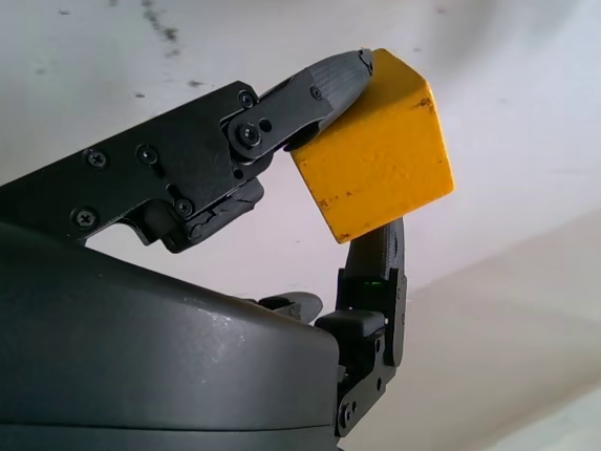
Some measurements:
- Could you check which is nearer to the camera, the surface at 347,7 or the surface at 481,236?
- the surface at 347,7
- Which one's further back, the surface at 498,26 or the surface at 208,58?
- the surface at 498,26
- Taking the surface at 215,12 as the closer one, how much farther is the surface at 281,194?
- 12.3 cm
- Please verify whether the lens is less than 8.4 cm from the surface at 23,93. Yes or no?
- no
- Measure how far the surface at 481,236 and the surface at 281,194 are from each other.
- 32.7 cm
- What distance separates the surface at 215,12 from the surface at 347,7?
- 7.0 cm
